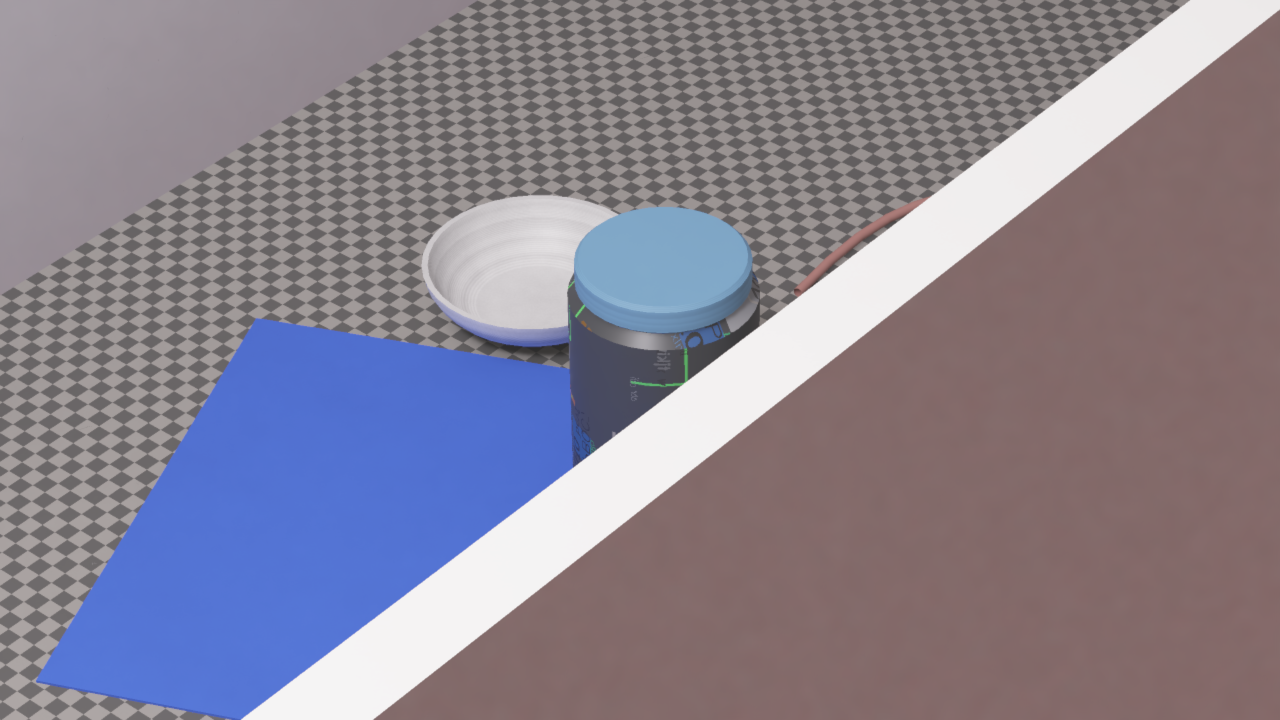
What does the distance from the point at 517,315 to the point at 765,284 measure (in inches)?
5.09

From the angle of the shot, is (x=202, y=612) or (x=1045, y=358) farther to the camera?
(x=202, y=612)

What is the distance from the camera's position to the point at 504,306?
1747 millimetres

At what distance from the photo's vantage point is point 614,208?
182.3cm

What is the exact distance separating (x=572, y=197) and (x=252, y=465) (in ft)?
0.88

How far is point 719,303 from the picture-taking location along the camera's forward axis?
1.53m

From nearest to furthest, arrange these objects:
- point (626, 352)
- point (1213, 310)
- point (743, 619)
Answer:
point (743, 619) → point (1213, 310) → point (626, 352)

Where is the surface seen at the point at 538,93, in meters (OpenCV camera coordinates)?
(-0.056, -0.147, 1.911)

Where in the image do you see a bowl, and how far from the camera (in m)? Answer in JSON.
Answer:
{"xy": [510, 266], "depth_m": 1.772}

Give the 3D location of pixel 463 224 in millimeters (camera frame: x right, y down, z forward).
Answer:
(-90, -69, 1766)

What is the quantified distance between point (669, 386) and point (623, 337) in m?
0.03

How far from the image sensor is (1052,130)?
0.84 metres

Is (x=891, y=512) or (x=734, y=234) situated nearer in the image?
(x=891, y=512)

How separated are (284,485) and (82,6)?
1.756ft

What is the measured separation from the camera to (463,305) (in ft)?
5.72

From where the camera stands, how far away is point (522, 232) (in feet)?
5.84

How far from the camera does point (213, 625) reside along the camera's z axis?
156.6 centimetres

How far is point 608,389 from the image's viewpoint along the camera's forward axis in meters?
1.55
